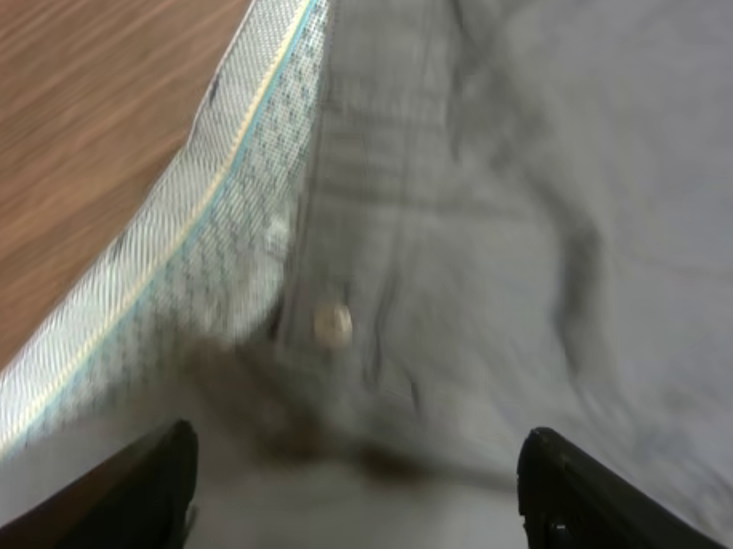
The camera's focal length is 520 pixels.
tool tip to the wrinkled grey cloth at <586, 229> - 16 centimeters
